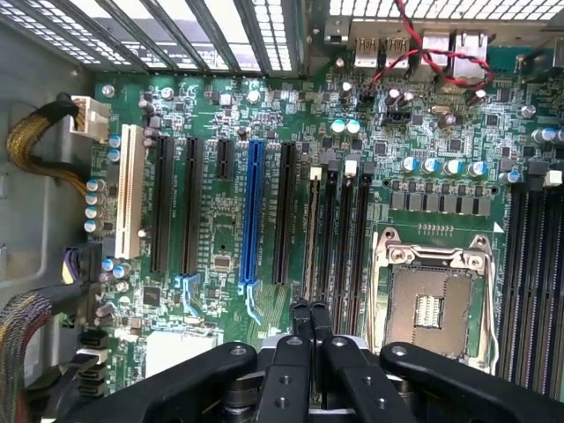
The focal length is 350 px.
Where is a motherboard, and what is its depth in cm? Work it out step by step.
Position in the image: (245, 196)
Opposite edges: (86, 230), (511, 208)
Size in pixels = √((511 - 86)² + (230 - 208)²) = 426 px
Real size ≈ 27.3 cm
Distance from the camera = focal length · real size / size in pixels = 350 · 27.3 / 426 = 22.4 cm
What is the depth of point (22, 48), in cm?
18.5
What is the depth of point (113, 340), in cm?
23.9
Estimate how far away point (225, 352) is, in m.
0.100
